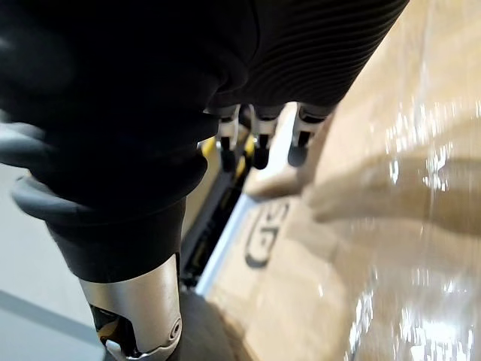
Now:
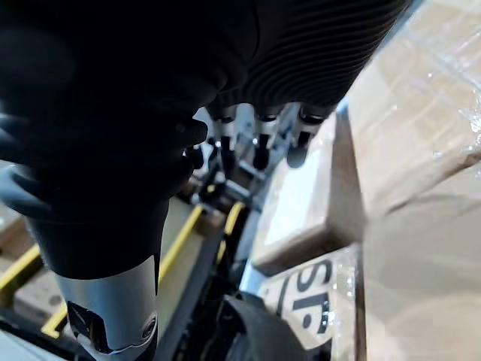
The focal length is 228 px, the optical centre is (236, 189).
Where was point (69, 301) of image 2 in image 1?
on the gripper
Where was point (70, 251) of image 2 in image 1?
on the gripper
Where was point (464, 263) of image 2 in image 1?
[358, 242]
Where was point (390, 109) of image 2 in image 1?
[392, 68]
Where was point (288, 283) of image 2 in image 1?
[263, 219]
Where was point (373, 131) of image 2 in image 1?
[369, 92]
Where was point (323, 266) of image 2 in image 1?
[287, 213]
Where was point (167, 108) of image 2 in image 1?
on the gripper
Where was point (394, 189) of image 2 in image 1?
[354, 163]
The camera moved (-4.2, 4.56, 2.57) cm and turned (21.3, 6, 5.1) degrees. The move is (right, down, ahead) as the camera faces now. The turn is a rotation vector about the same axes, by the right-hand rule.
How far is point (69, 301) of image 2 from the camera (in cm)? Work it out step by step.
In image 1: it moves with the camera, so can't triangulate
Estimated depth ≈ 7.1 cm
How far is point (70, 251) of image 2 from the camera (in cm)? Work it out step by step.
In image 1: it moves with the camera, so can't triangulate
Estimated depth ≈ 6.2 cm
